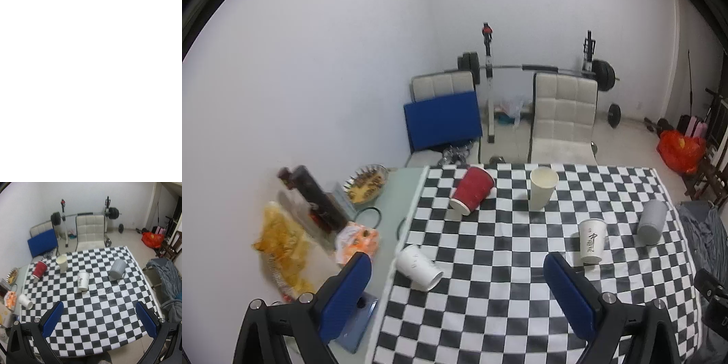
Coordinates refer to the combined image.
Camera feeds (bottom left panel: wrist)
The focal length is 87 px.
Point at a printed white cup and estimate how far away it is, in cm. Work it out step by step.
Position in the image: (83, 281)
Edge pixels: (83, 271), (83, 291)
Size in pixels = 291 - 271 = 20 px
True size ~ 10.8 cm
Distance = focal length * true size / size in pixels = 87 * 10.8 / 20 = 47.0 cm
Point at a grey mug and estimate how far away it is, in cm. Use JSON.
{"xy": [118, 269], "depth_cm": 48.4}
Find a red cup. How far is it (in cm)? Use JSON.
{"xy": [39, 269], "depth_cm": 48.5}
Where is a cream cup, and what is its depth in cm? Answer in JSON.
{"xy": [62, 263], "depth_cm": 49.7}
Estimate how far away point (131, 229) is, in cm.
245.2
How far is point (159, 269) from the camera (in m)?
1.216
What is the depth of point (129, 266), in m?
0.602
